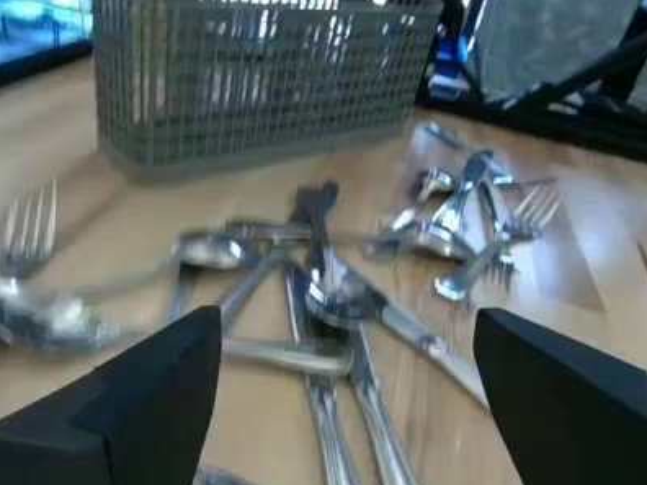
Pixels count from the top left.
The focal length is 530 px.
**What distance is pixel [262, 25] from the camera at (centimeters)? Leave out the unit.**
39.1

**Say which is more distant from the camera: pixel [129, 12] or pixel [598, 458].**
pixel [129, 12]

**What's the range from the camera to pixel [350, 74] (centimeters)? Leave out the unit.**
47.8

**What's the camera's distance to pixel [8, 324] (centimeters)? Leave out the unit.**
24.8

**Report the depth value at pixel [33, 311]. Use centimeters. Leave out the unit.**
25.6

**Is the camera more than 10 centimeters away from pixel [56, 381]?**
yes

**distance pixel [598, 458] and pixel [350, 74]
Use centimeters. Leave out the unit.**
44.9

